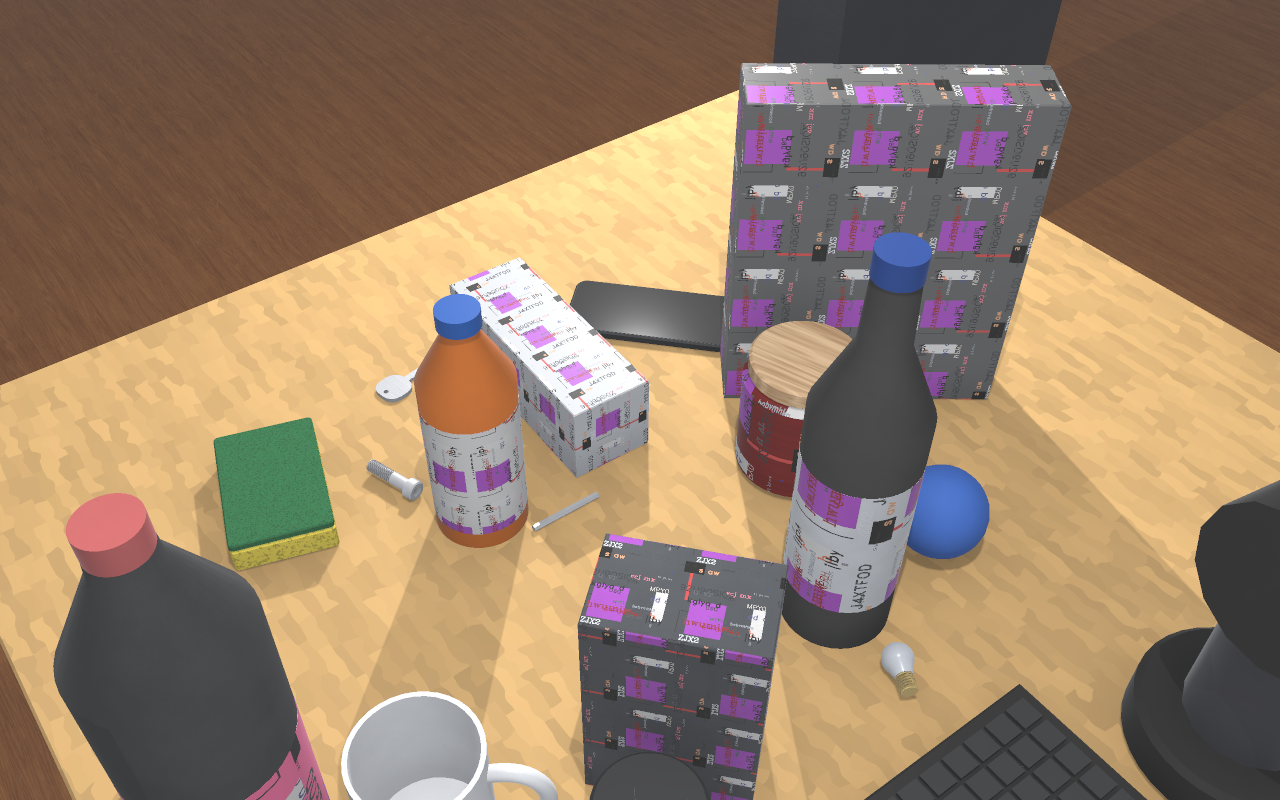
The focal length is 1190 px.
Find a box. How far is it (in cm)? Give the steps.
Pixel: (679, 659)
Endpoints: (579, 656), (770, 684)
Size in pixels = sqrt((770 - 579)^2 + (684 - 656)^2) = 193 px
Physical size ≈ 10.1 cm
Distance = focal length * physical size / size in pixels = 1190 * 10.1 / 193 = 62.3 cm
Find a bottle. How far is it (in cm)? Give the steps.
Pixel: (471, 429)
Endpoints: (421, 428), (519, 412)
Size in pixels = sqrt((519 - 421)^2 + (428 - 412)^2) = 99 px
Physical size ≈ 6.5 cm
Distance = focal length * physical size / size in pixels = 1190 * 6.5 / 99 = 78.1 cm
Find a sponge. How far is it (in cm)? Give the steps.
Pixel: (274, 494)
Endpoints: (222, 505), (326, 482)
Size in pixels = sqrt((326 - 222)^2 + (505 - 482)^2) = 107 px
Physical size ≈ 7.3 cm
Distance = focal length * physical size / size in pixels = 1190 * 7.3 / 107 = 81.2 cm
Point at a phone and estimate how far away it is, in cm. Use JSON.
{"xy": [651, 315], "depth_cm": 103.4}
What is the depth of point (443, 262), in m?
1.101
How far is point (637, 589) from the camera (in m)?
0.626
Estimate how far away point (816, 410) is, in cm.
68.3
